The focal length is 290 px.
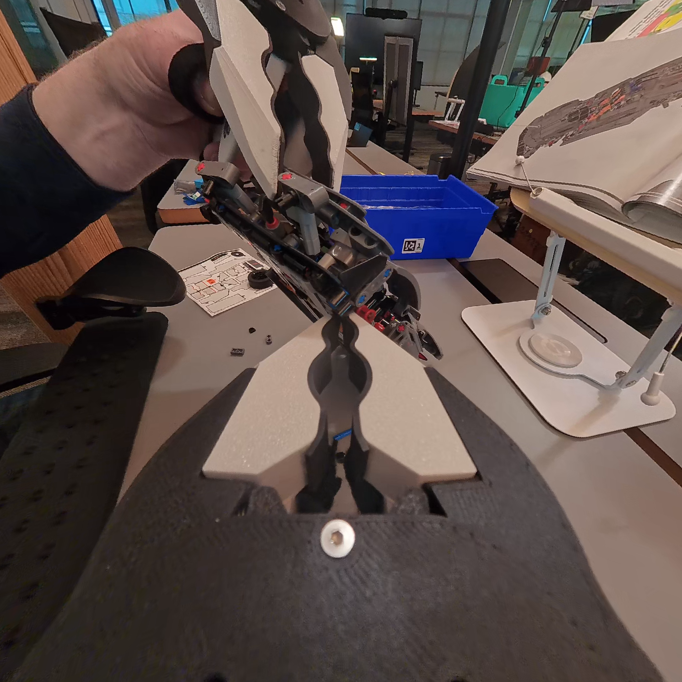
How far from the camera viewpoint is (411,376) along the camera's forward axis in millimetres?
91

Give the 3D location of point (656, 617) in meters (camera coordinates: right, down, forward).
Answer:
(0.222, 0.194, 0.201)

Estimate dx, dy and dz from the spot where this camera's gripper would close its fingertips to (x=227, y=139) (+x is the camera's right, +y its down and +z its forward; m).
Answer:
(-0.062, -0.094, 0.002)

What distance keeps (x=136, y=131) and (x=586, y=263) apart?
7.626 ft

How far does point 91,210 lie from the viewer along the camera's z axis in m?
0.248

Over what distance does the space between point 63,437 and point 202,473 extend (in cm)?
30.2

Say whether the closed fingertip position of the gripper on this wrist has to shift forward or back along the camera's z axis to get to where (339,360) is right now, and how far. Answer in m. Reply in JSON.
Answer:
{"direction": "forward", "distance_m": 0.213}

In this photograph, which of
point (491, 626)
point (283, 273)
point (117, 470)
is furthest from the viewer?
point (117, 470)

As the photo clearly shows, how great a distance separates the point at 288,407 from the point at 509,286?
1.794ft

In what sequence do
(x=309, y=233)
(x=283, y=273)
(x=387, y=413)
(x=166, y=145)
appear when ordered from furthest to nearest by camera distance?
1. (x=166, y=145)
2. (x=283, y=273)
3. (x=309, y=233)
4. (x=387, y=413)

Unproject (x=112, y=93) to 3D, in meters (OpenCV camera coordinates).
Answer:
(-0.153, -0.165, 0.192)

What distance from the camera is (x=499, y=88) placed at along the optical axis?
7.529ft

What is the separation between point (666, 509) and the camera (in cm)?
25.2

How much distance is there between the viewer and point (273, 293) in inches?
18.59

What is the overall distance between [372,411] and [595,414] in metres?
0.367

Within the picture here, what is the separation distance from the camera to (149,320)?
0.386 m

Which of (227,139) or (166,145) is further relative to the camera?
(166,145)

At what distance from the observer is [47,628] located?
0.578 feet

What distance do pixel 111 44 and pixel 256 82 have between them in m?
0.131

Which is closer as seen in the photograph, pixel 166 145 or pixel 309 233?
pixel 309 233

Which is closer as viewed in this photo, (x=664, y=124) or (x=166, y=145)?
(x=166, y=145)

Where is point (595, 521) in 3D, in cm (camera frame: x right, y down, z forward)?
(21.6, 15.3, 24.3)

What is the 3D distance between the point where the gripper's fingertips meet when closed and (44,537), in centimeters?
27.1

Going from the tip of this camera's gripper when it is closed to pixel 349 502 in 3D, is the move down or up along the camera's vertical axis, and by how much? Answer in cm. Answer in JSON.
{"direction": "down", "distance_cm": 15.6}

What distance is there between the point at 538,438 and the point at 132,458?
0.404 m

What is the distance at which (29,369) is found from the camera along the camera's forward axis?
17.92 inches

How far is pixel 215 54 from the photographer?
0.405 feet
